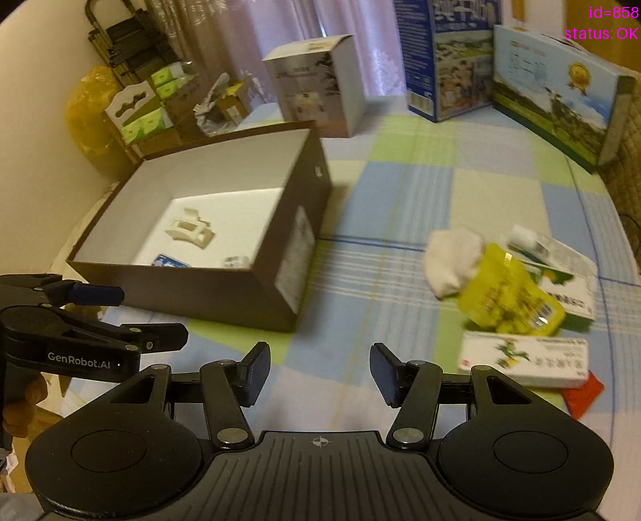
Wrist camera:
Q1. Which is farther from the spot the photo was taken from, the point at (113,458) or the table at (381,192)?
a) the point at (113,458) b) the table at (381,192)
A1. b)

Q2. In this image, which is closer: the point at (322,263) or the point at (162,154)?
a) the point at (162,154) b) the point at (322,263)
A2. b)

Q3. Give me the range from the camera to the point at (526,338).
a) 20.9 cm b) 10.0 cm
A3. a)

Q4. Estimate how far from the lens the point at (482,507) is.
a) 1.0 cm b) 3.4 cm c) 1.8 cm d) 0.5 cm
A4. b)

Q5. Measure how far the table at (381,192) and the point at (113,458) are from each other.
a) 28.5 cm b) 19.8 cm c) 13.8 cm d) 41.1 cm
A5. d)

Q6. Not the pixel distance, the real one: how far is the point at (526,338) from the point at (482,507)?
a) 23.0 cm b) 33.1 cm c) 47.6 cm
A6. a)

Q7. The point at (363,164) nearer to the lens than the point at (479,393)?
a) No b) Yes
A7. a)

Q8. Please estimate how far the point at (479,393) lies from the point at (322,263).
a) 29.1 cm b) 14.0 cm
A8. a)

